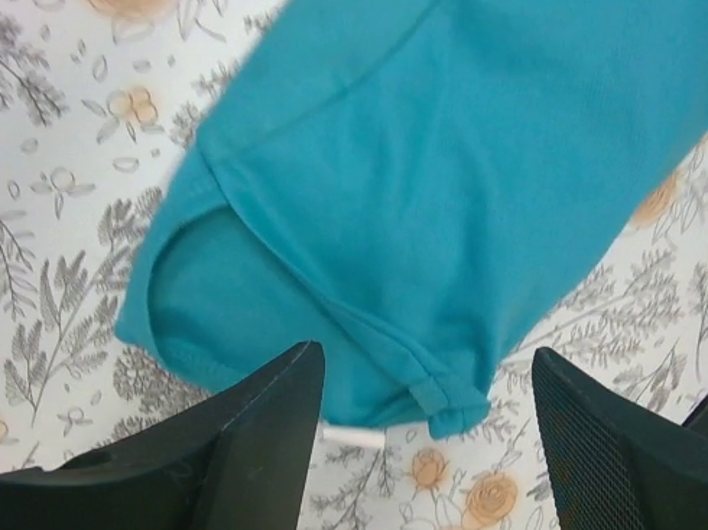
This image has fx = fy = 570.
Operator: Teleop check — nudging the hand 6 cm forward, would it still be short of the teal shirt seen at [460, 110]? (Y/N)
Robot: Y
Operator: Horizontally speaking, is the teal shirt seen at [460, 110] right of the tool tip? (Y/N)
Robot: Y
